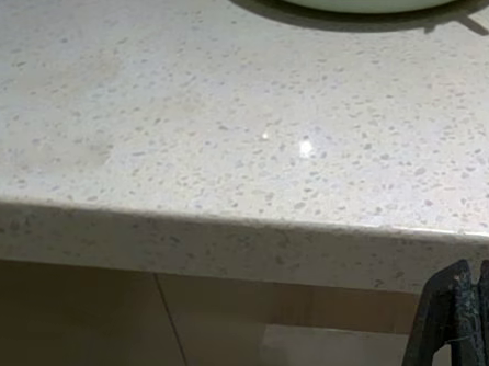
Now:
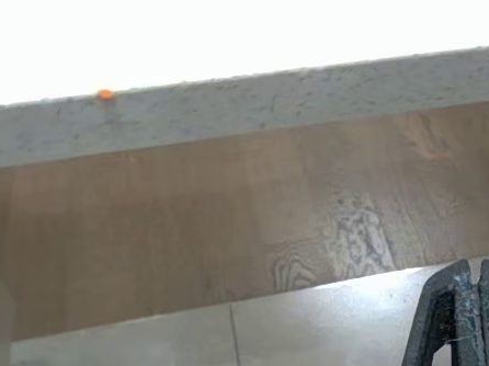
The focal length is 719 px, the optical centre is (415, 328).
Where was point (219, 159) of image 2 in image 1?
out of view
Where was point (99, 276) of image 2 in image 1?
hidden
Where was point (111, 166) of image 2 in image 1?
hidden
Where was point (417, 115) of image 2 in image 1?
out of view
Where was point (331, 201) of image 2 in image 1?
out of view
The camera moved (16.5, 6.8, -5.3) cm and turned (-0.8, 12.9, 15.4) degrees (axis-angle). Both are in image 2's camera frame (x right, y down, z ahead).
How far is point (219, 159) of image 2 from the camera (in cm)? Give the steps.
Same point in image 1: out of view, so can't triangulate
Estimated depth ~ 174.8 cm
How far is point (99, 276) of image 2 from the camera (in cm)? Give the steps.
Same point in image 1: hidden, so can't triangulate
Estimated depth ~ 147.6 cm
